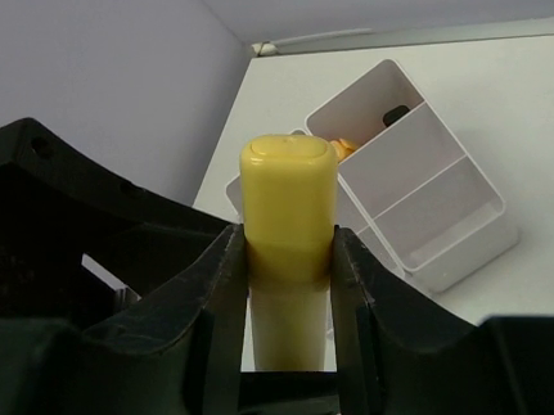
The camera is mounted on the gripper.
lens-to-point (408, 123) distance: 16.6 in
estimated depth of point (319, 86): 25.3 in
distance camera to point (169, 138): 27.2 in
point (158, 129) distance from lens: 26.6 in
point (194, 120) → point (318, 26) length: 8.6 in
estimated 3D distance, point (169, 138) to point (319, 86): 8.5 in
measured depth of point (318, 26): 26.5 in
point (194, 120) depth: 28.4 in
